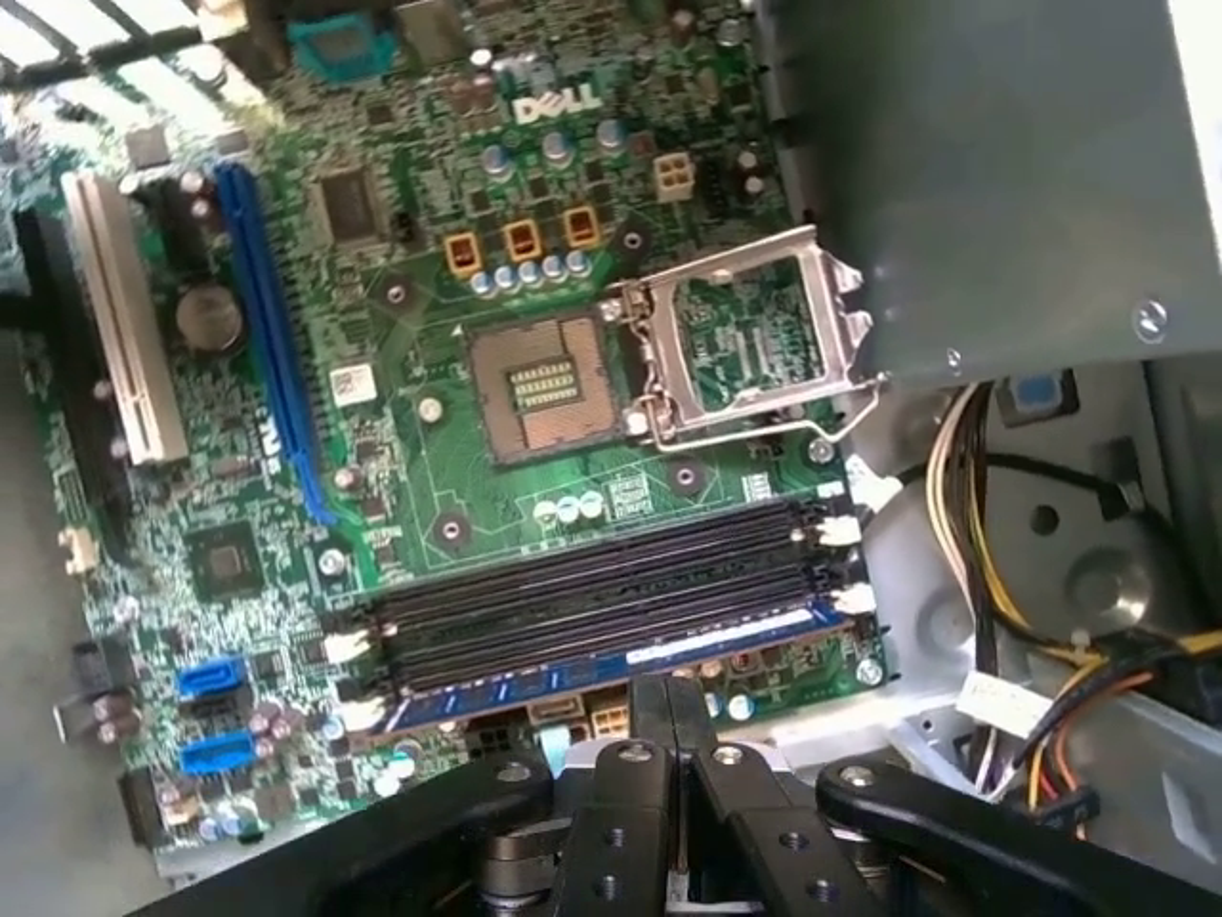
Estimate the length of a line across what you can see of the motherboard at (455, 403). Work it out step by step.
Physical span ≈ 24.6 cm
Edge pixels: (47, 458), (850, 351)
Span in pixels = √((850 − 47)² + (458 − 351)²) = 810 px
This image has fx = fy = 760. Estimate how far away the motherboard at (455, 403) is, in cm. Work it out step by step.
Distance from the camera = focal length × physical span / span in pixels = 760 × 24.6 / 810 = 23.1 cm
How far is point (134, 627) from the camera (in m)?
0.236
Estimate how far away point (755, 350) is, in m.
0.235
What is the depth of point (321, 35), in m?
0.207
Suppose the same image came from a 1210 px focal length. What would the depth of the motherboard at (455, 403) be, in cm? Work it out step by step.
Distance from the camera = focal length × physical span / span in pixels = 1210 × 24.6 / 810 = 36.7 cm
